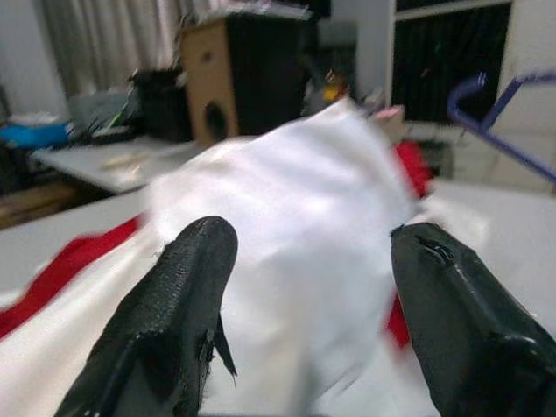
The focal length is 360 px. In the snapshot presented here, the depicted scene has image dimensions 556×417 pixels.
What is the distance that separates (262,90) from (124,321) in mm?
936

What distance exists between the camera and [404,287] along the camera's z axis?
0.091 metres

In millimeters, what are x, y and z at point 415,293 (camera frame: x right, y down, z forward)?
(33, 21, 84)

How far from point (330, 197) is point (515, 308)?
0.470ft

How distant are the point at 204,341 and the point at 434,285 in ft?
0.164

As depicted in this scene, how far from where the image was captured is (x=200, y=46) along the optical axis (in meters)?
0.916

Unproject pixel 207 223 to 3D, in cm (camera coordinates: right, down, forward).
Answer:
(-1.9, 0.4, 9.4)

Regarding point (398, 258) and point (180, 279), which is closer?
point (180, 279)

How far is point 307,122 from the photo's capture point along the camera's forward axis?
0.784 ft

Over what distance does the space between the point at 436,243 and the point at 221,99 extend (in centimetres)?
90.3

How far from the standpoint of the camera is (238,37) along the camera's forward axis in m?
0.861

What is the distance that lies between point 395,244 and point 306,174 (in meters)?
0.117

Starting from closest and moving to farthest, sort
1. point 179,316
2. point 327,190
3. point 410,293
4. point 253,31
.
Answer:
point 179,316 < point 410,293 < point 327,190 < point 253,31

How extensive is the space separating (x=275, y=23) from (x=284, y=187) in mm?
859

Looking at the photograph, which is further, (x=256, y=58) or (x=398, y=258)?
(x=256, y=58)

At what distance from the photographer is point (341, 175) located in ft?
0.711

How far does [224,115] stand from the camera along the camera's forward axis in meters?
0.928

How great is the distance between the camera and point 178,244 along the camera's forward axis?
82 mm

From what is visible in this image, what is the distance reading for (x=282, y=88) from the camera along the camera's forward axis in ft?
3.223

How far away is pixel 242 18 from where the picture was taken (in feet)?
2.809

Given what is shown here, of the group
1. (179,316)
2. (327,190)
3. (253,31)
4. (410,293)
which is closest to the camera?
(179,316)

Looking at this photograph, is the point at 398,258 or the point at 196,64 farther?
the point at 196,64

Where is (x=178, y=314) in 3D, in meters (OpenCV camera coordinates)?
(-0.017, 0.019, 0.061)
